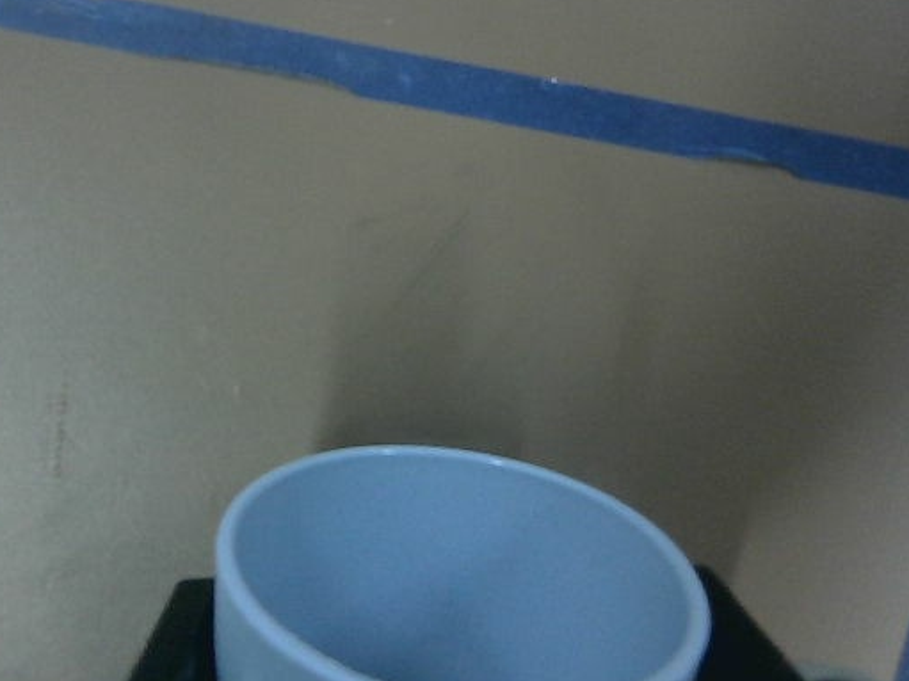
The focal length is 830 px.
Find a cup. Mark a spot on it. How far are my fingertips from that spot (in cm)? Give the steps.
Where the fingertips would meet: pixel (438, 600), depth ≈ 16.0 cm
Cup: pixel (406, 585), depth ≈ 16.2 cm
Ahead = object depth − fingertip depth = 16.2 − 16.0 = 0.2 cm
Right of the fingertips ≈ -0.6 cm
Down from the fingertips ≈ -0.2 cm
Total distance = √(ahead² + right² + down²) = √(0.2² + (-0.6)² + (-0.2)²) = 0.7 cm
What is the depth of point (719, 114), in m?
0.16
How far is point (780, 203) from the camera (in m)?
0.17
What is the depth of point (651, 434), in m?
0.17
